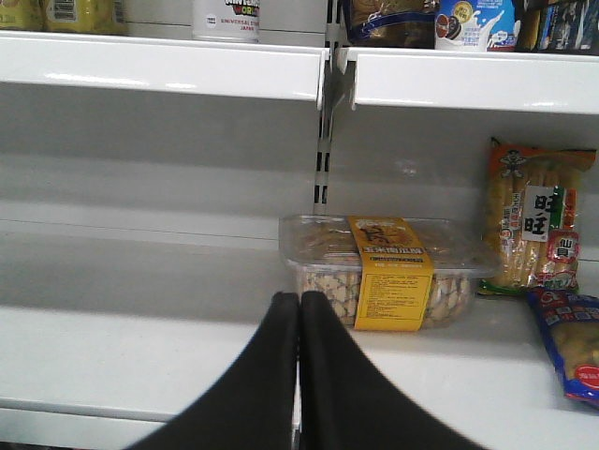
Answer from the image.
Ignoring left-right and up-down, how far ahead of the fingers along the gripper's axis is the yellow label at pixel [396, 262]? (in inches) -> 12.6 in
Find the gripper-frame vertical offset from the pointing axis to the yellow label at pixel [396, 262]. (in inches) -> Down 5.8 in
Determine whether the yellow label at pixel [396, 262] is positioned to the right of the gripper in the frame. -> Yes
